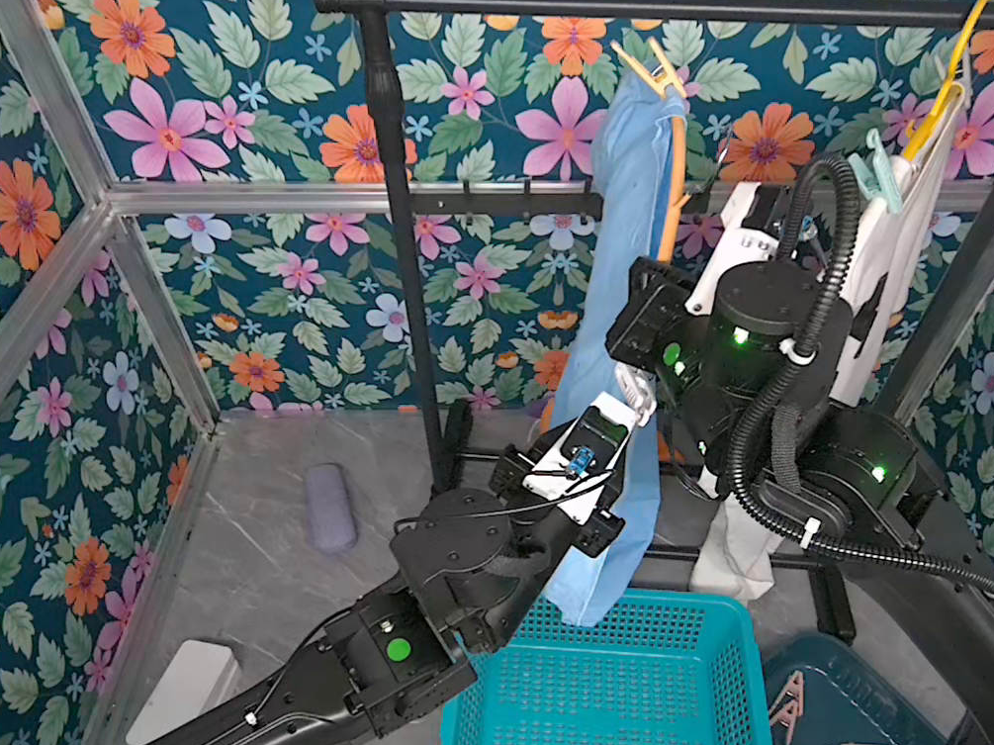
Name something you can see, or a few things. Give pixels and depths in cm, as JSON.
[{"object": "grey purple cylinder roller", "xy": [324, 483], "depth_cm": 110.6}, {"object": "dark teal clothespin tray", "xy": [842, 723], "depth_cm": 89.0}]
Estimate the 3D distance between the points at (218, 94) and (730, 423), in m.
0.78
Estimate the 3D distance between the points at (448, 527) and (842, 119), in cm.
79.0
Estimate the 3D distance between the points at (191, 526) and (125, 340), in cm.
28.5
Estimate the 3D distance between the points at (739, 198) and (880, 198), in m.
0.17
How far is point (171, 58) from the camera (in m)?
0.83
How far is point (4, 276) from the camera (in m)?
0.79
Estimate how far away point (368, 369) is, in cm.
119.3
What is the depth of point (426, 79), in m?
0.84
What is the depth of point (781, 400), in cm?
39.1
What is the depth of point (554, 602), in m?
0.67
